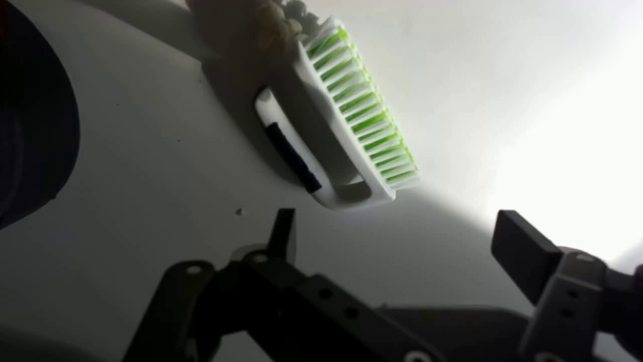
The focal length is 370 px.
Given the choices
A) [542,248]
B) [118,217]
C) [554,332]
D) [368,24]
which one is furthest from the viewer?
[118,217]

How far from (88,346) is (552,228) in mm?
342

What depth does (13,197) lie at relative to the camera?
0.647 feet

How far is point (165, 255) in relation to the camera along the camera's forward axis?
0.25 m

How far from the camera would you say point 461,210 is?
0.24 m

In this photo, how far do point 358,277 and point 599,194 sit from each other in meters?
0.17

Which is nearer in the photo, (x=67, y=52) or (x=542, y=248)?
(x=542, y=248)

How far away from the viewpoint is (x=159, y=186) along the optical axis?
236 millimetres

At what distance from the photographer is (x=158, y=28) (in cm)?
20.8

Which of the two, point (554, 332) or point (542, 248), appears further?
point (542, 248)

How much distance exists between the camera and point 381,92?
8.68 inches

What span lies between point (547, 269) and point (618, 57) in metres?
0.17

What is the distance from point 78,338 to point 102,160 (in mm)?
140

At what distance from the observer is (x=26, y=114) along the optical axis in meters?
0.19

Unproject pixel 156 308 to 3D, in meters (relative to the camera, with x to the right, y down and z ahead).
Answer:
(-0.042, 0.031, 0.092)

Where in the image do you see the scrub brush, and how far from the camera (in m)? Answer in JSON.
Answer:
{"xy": [353, 118], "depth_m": 0.207}

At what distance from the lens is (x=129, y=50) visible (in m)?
0.21

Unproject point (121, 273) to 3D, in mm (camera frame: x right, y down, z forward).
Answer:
(-139, 63, 254)
